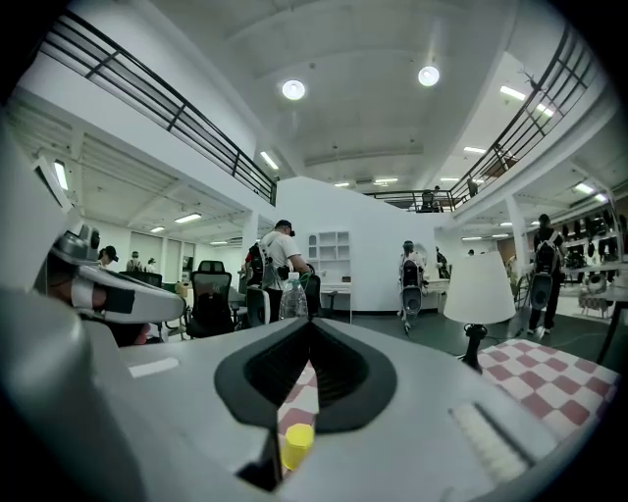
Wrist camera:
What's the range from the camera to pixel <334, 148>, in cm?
It's 478.7 centimetres away.
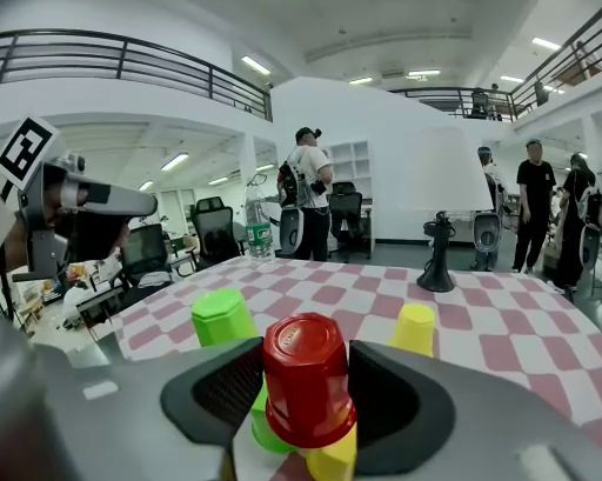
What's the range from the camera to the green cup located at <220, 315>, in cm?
It's 12.6 centimetres away.
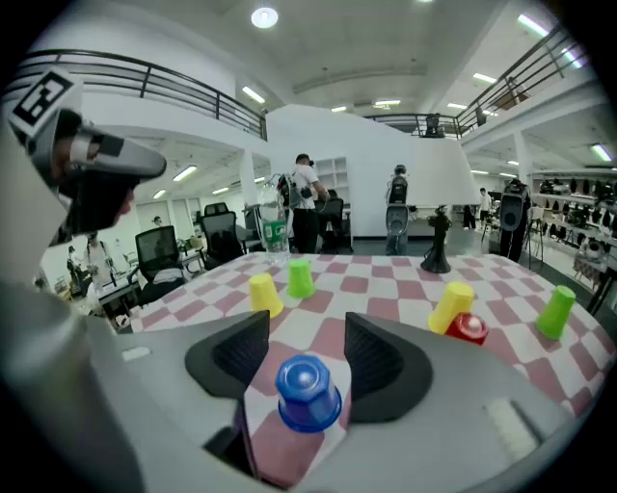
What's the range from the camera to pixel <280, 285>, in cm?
It's 39.0 centimetres away.
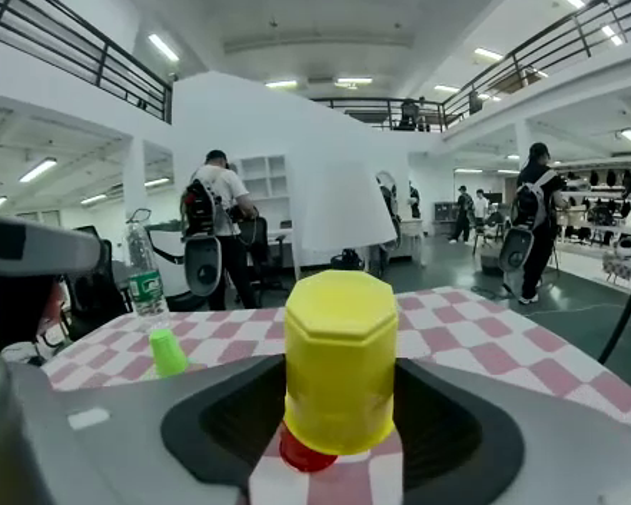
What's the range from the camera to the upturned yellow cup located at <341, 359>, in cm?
It's 7.3 centimetres away.
